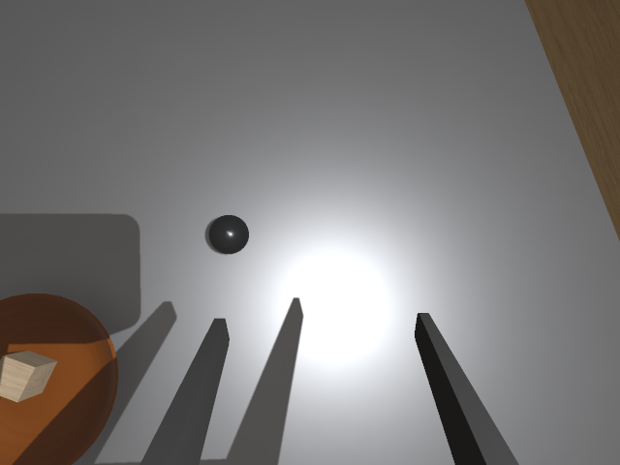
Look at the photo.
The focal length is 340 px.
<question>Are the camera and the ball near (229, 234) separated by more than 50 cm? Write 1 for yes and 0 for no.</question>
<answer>0</answer>
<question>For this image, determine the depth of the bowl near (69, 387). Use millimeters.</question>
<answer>I'd say 319 mm.</answer>
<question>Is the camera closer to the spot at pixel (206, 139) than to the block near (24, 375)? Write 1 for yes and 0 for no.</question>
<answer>0</answer>
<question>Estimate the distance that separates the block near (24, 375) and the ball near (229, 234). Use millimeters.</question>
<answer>I'd say 209 mm.</answer>
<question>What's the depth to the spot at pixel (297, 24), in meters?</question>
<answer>Looks like 0.418 m.</answer>
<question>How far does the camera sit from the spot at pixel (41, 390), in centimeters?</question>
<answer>About 31.3 cm.</answer>
